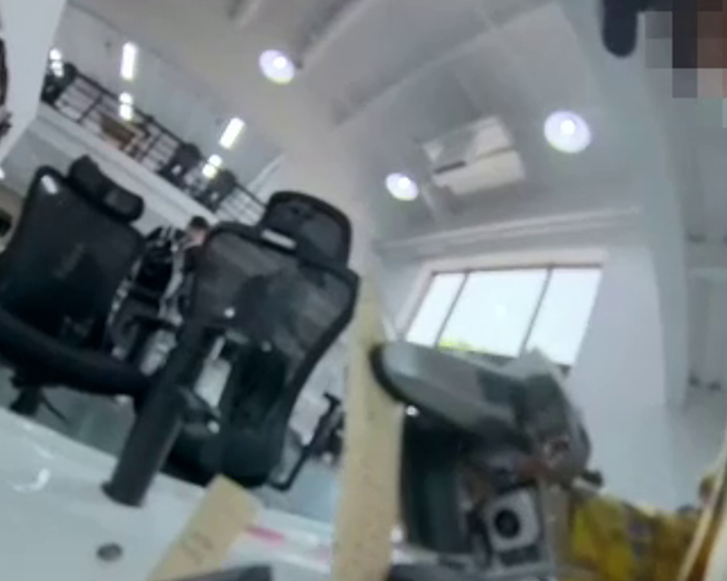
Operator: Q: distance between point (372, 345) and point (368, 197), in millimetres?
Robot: 6602 millimetres
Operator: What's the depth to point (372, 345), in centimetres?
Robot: 15.2 centimetres
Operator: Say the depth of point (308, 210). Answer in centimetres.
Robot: 94.9 centimetres
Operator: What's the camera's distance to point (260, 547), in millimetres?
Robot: 277 millimetres
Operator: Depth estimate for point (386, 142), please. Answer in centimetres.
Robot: 606.3 centimetres
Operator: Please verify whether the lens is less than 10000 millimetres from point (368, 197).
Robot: Yes
